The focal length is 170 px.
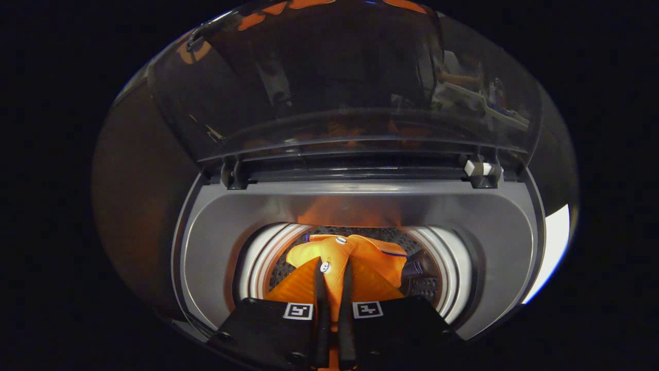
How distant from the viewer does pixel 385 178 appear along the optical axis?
0.126 m

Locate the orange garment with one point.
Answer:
(376, 257)

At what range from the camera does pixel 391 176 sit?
12.6 centimetres

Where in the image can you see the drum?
(257, 262)

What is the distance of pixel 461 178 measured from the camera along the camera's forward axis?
11.2cm
